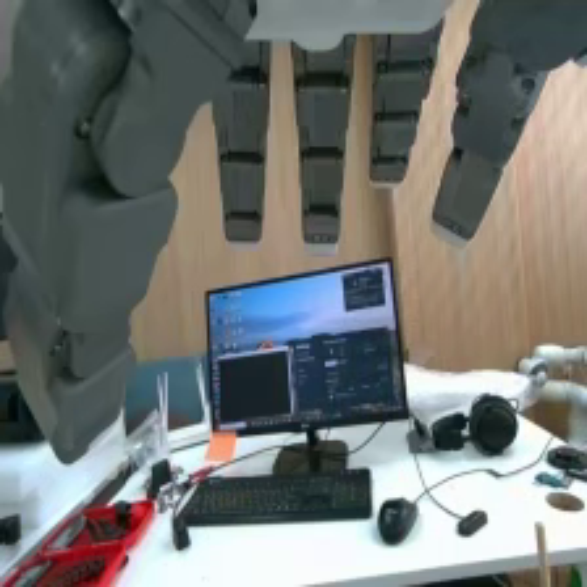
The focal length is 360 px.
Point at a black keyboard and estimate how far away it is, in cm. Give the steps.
Pixel: (344, 493)
Opposite edges: (186, 504), (369, 493)
Size in pixels = √((369 − 186)² + (504 − 493)²) = 183 px
Actual size ≈ 43.2 cm
Depth = focal length × actual size / size in pixels = 360 × 43.2 / 183 = 85.0 cm
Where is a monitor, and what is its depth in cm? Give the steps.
Pixel: (323, 349)
Opposite edges: (210, 362), (400, 339)
Size in pixels = √((400 − 210)² + (362 − 339)²) = 191 px
Actual size ≈ 53.2 cm
Depth = focal length × actual size / size in pixels = 360 × 53.2 / 191 = 100.3 cm
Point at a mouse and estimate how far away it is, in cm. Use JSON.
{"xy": [399, 517], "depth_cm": 66.3}
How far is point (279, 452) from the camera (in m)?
1.07
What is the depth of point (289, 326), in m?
1.00
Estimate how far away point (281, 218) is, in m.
2.65
